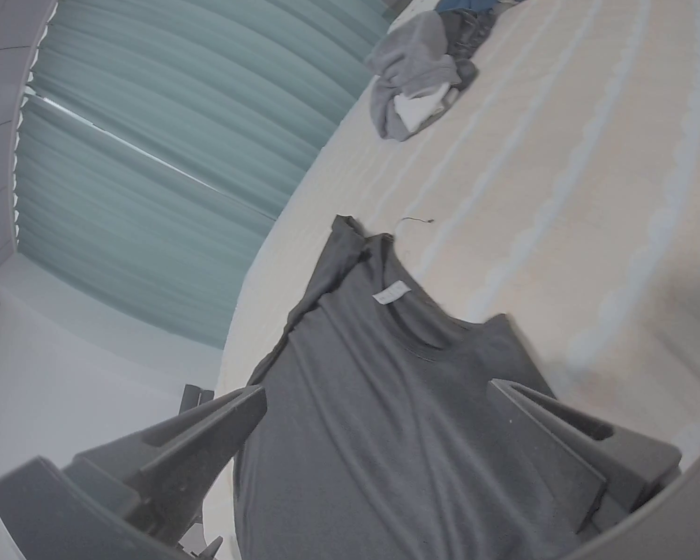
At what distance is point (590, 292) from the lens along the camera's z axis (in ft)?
0.33

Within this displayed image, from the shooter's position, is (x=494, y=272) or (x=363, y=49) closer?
(x=494, y=272)

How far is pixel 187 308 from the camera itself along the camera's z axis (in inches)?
80.85

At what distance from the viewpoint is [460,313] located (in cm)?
17.5

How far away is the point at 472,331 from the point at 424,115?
0.32m

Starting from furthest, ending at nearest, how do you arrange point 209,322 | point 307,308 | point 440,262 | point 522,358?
1. point 209,322
2. point 307,308
3. point 440,262
4. point 522,358

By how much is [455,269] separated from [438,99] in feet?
0.87

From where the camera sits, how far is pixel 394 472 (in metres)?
0.15

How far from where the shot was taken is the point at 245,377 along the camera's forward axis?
0.60m

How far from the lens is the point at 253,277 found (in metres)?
1.18

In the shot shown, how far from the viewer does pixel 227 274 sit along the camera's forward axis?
1911 mm

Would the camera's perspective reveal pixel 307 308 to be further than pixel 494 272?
Yes

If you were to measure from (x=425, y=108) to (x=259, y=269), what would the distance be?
988 millimetres

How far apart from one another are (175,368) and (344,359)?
2530 millimetres

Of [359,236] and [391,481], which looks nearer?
[391,481]

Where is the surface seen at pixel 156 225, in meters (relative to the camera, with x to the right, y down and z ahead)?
(-1.472, -0.385, 1.541)

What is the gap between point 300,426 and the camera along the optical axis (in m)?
0.29

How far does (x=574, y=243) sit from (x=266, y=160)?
1.67 m

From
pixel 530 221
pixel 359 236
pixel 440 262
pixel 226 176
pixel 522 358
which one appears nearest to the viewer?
pixel 522 358

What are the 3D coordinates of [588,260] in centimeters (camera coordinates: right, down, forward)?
(14.1, -1.0, 10.5)

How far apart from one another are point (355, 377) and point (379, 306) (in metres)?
0.08

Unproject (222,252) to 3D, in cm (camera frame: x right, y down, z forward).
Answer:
(-100.0, -20.4, 178.5)

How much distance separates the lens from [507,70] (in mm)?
208
